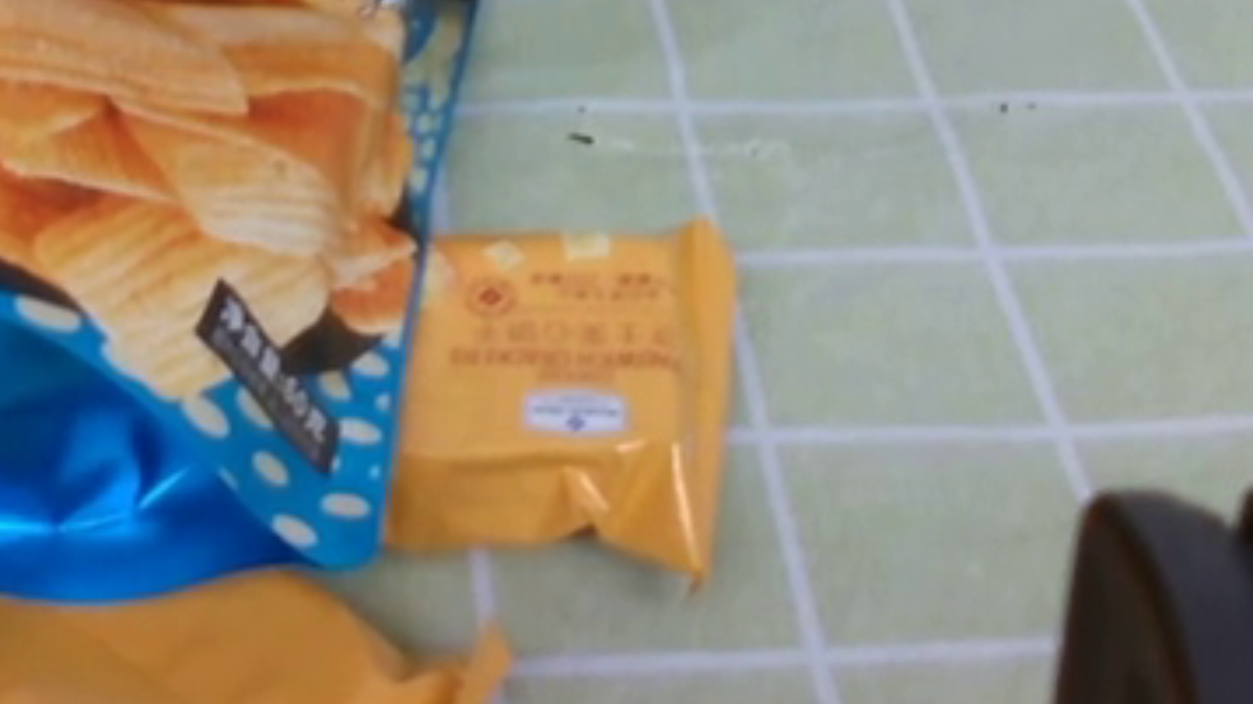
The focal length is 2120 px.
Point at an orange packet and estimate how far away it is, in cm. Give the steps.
Pixel: (575, 355)
Edge pixels: (412, 371), (726, 401)
Size in pixels = sqrt((726 - 412)^2 + (401 - 371)^2) = 315 px
Real size: about 5.0 cm
Depth = focal length * real size / size in pixels = 2120 * 5.0 / 315 = 33.7 cm
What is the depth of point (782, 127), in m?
0.400
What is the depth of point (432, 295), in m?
0.329
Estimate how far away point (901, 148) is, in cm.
39.7
